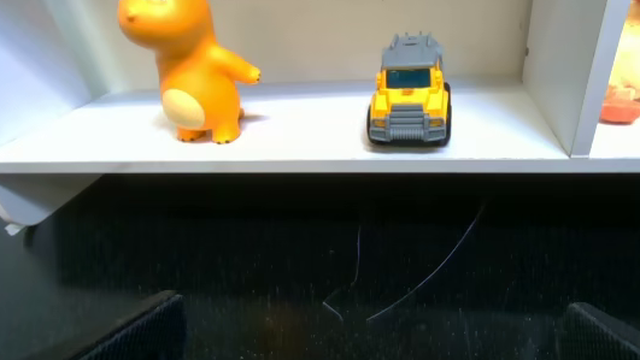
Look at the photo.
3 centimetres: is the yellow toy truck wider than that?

Yes.

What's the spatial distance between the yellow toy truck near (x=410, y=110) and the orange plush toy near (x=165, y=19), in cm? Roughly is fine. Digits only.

19

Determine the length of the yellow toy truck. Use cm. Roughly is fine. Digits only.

8

